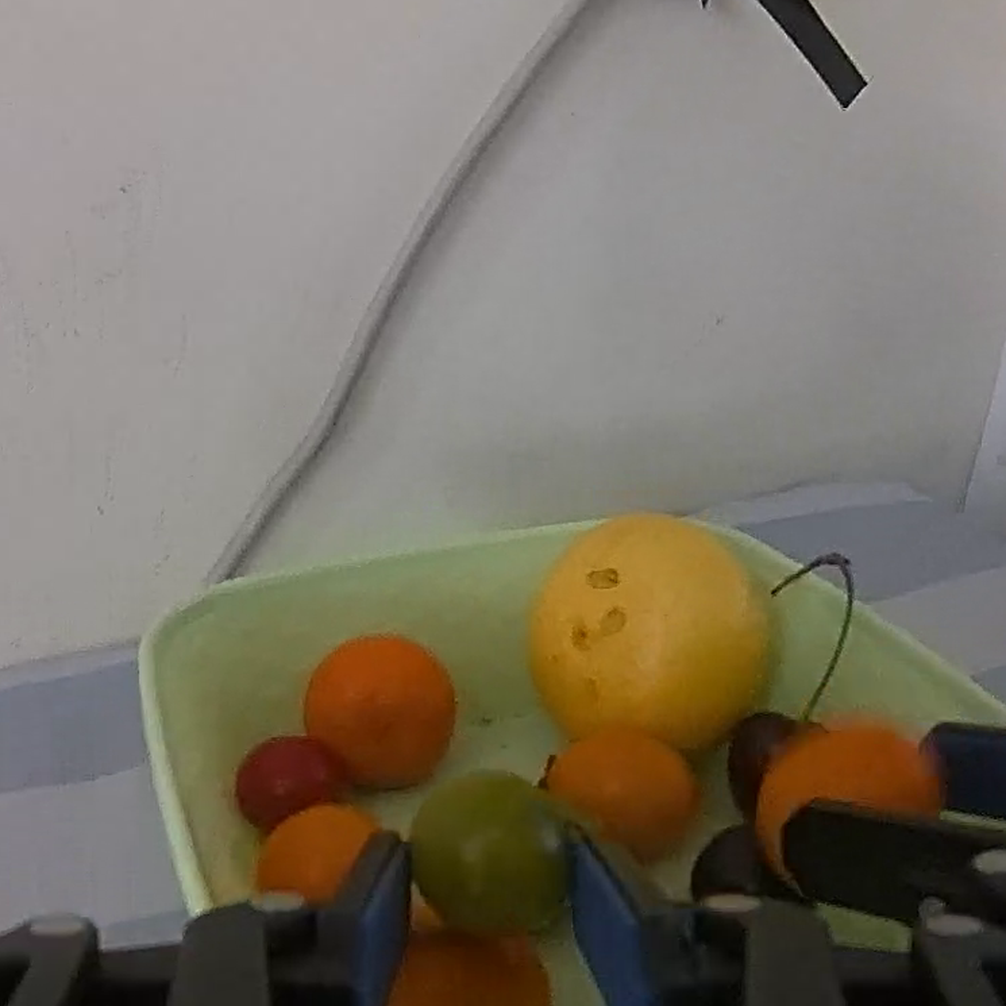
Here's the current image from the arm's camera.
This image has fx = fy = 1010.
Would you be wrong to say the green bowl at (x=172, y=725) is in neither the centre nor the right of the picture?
no
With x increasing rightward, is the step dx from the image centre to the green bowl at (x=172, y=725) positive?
no
